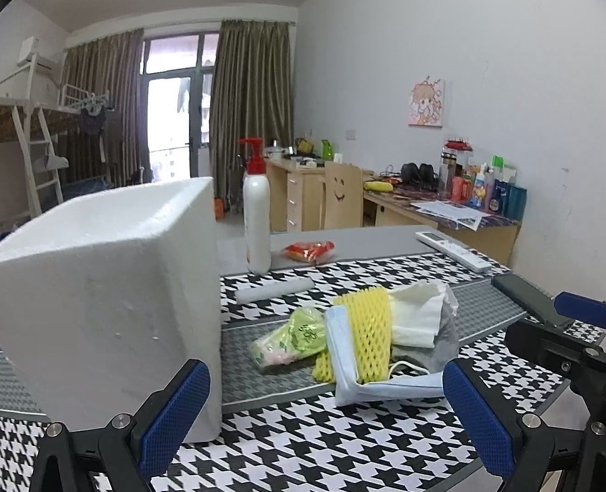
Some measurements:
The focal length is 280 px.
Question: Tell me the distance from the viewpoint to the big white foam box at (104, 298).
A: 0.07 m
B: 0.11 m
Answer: B

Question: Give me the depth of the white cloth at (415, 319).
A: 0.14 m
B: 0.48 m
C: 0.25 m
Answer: C

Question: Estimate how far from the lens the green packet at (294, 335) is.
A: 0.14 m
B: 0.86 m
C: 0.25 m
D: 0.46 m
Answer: C

